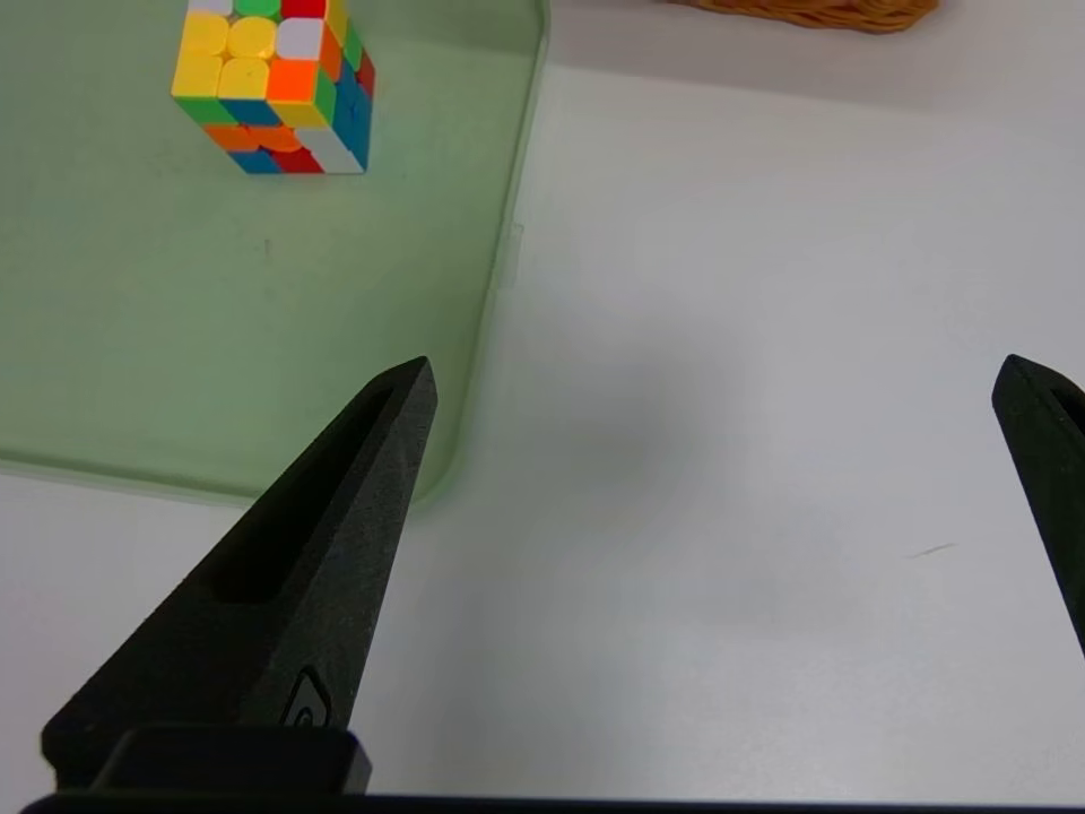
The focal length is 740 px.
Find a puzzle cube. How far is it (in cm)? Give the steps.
Position in the image: (274, 86)
Endpoints: (172, 87), (374, 87)
Span in pixels = 374 − 172 = 202 px
True span ≈ 8.2 cm
Distance from the camera = focal length × true span / span in pixels = 740 × 8.2 / 202 = 30.0 cm
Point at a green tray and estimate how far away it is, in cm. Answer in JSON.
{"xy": [173, 301], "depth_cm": 32.0}
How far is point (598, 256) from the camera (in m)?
0.331
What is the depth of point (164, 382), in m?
0.312
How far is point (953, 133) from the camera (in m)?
0.349
